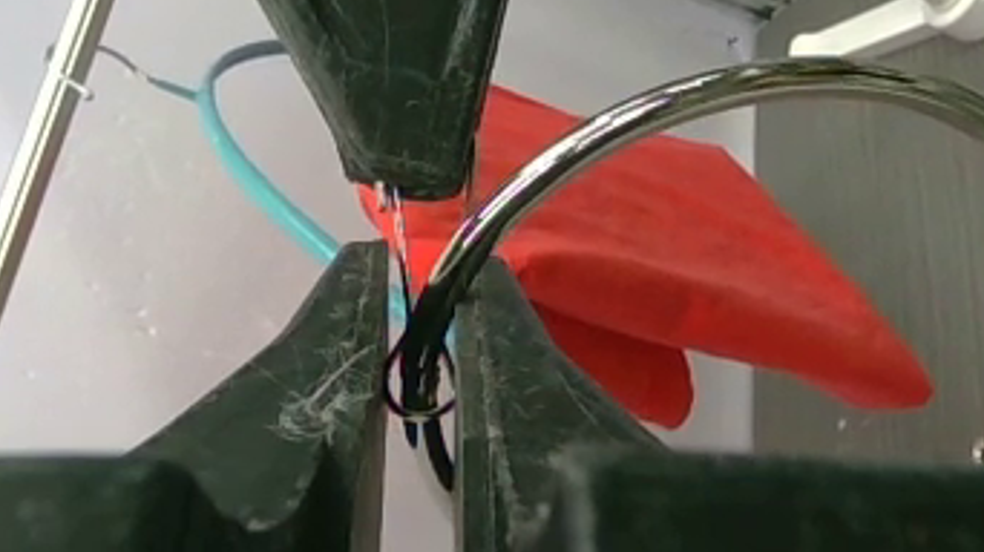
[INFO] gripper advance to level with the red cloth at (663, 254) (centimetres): 20.8
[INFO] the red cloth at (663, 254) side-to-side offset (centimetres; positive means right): +10.9
